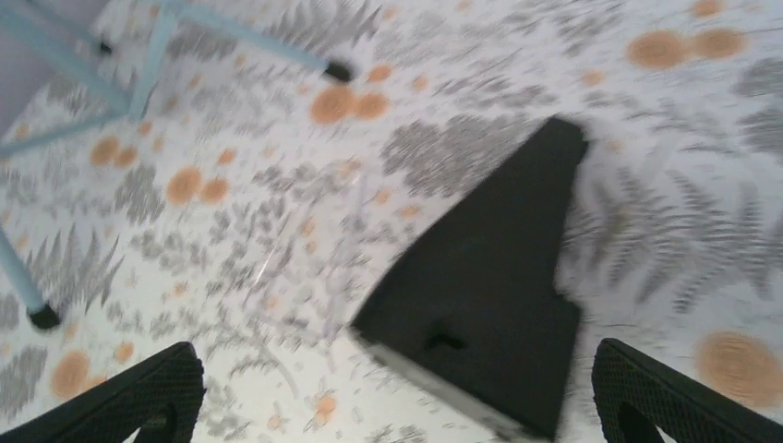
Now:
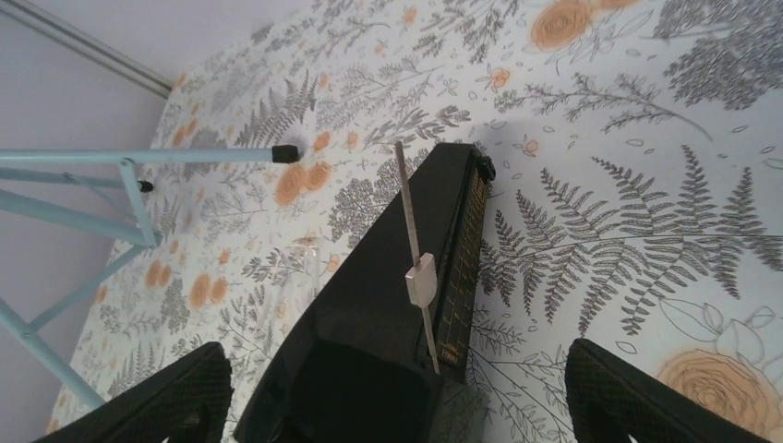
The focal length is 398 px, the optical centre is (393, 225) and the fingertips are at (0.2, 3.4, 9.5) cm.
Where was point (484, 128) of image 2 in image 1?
[569, 116]
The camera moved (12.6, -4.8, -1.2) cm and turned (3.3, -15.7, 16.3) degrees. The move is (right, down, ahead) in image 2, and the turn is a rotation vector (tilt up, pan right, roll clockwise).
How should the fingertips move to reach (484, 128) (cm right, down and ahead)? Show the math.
In image 1: (569, 116)
Lens distortion: small
Corrected for the turn = (569, 116) rotated by (-3.3, 15.7, -16.3) degrees = (671, 56)
Parallax in x = 671 - 484 = 187 px
Pixels from centre = 671 - 393 = 278 px
Depth = (focal length · move right - pixels from centre · move ahead) / parallax = (398 · 12.6 - 278 · (-1.2)) / 187 = (5014.8 - (-333.6)) / 187 = 5348.4 / 187 = 28.6 cm
Right of the camera = (x - centre x) · depth / focal length = (484 - 393) · 28.6 / 398 = 6.5 cm
Down from the camera = (y - centre y) · depth / focal length = (128 - 225) · 28.6 / 398 = -7.0 cm
From the fingertips = (right, down, depth) - fingertips = (6.5, -7.0, 28.6) - (0.2, 3.4, 9.5) = (6.3, -10.4, 19.1) cm
Would the fingertips close on that exact spot? no
